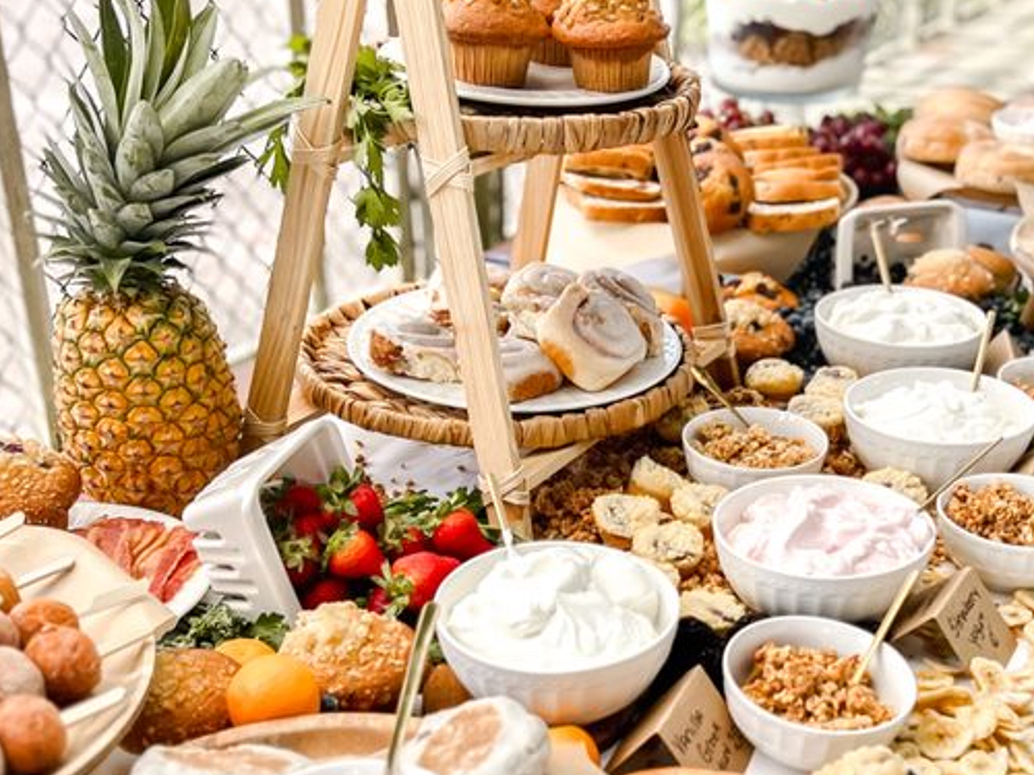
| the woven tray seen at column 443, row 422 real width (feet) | 0.8 |
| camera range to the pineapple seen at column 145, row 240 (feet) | 4.3 |
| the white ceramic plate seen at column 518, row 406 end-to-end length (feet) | 0.7 |
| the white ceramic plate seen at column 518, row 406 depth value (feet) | 4.4 |
